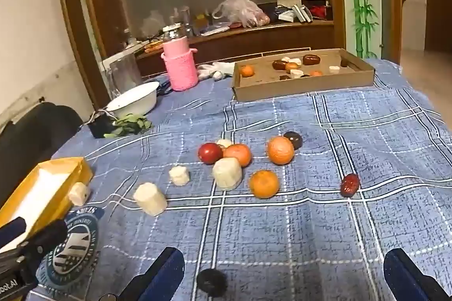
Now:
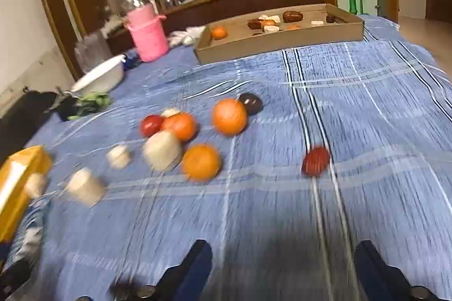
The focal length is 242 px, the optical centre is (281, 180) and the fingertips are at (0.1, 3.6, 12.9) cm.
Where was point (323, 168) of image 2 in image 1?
[355, 191]
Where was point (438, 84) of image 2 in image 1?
[434, 126]
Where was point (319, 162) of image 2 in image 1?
[353, 186]
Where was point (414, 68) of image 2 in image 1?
[416, 113]
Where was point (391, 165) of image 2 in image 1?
[401, 187]
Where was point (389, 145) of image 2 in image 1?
[399, 173]
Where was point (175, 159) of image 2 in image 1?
[239, 180]
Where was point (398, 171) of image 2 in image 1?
[406, 191]
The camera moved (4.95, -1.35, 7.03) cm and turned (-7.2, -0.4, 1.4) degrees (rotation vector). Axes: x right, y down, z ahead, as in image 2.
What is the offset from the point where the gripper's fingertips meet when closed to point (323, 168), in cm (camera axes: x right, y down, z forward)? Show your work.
Match in image 1: (355, 191)
Lens distortion: too large to triangulate
Depth: about 17.6 cm
Right of the camera = (x - centre x) * depth / focal length = (323 - 281) * 17.6 / 242 = 3.1 cm
Down from the camera = (y - centre y) * depth / focal length = (168 - 180) * 17.6 / 242 = -0.9 cm
Offset = (right, down, depth) - fingertips = (3.1, -0.9, 17.6) - (0.1, 3.6, 12.9) = (3.0, -4.5, 4.7) cm
Between the fingers? no
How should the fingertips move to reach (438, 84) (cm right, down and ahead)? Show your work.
Match in image 1: (434, 126)
Lens distortion: too large to triangulate
Depth: about 21.9 cm
Right of the camera: about 18.1 cm
Down from the camera: about -11.0 cm
Offset = (right, down, depth) - fingertips = (18.1, -11.0, 21.9) - (0.1, 3.6, 12.9) = (18.0, -14.6, 9.0) cm
Between the fingers? no
